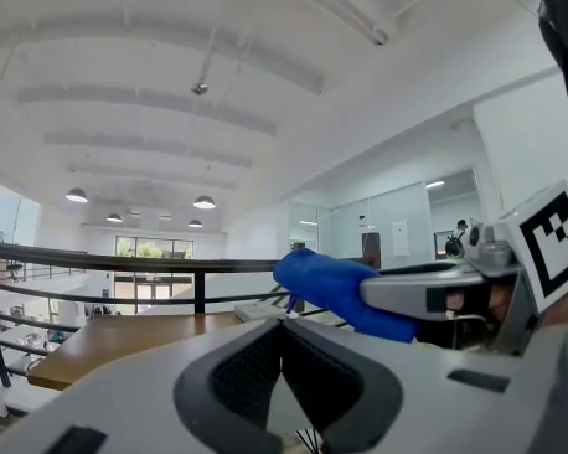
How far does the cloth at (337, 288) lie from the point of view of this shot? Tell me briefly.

Maybe 165 mm.

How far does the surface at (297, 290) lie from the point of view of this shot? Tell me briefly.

Maybe 205 mm.

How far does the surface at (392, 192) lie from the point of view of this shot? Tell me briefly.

Maybe 3572 mm.

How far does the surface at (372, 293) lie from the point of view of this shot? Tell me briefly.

Maybe 148 mm.

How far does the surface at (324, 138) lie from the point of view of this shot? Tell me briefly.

Maybe 2497 mm.

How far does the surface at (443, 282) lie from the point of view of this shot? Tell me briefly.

Maybe 108 mm.

